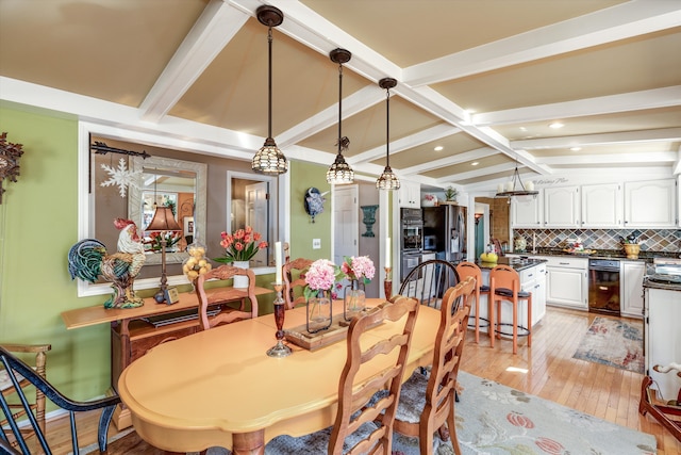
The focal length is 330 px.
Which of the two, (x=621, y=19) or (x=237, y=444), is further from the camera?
(x=621, y=19)

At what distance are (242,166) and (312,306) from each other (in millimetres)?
2815

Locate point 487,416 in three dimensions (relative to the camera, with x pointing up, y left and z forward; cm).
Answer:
(-137, -107, 238)

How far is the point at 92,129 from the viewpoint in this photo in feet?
8.04

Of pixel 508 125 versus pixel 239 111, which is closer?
pixel 239 111

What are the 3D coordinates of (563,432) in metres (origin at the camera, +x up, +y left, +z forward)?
(-1.37, -1.50, 2.20)

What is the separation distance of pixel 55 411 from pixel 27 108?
2112mm

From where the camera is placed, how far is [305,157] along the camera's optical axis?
12.7 feet

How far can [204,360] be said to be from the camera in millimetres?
1516

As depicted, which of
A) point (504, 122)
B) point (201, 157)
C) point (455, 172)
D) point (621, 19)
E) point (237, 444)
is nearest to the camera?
point (237, 444)

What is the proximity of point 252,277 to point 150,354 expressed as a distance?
32.2 inches

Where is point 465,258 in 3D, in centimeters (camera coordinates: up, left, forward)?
(-62, -250, 654)

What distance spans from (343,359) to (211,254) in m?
2.99

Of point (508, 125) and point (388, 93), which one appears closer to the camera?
point (388, 93)

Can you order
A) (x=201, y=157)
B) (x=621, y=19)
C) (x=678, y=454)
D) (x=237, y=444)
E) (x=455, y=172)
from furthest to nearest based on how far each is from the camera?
(x=455, y=172)
(x=201, y=157)
(x=678, y=454)
(x=621, y=19)
(x=237, y=444)

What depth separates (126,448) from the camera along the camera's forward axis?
206 centimetres

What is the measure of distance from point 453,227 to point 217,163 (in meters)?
4.13

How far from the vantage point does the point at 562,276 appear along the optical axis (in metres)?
5.34

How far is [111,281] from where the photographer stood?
8.01 ft

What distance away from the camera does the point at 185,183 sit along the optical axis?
3568 mm

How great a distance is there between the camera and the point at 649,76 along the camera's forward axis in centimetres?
228

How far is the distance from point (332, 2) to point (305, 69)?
0.63 metres

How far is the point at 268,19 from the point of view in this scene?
159 centimetres
